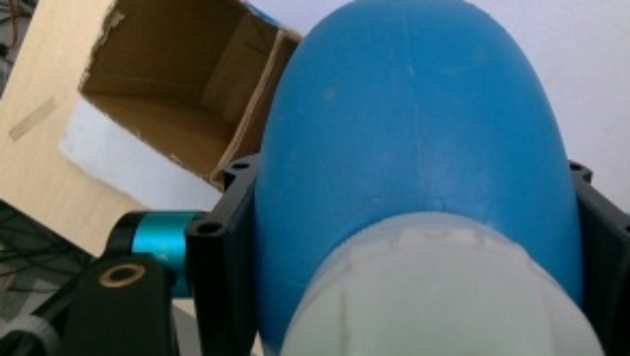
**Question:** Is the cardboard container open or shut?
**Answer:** The cardboard container is open.

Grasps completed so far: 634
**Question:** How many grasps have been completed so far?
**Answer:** 634 grasps

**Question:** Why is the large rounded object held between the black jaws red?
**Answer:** It isn't red; the large rounded object between the jaws is blue.

**Question:** Tell me if the box @ (177, 96) is beyond 0.9 m from the camera.
**Answer:** nope

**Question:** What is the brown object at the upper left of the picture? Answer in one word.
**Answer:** Box

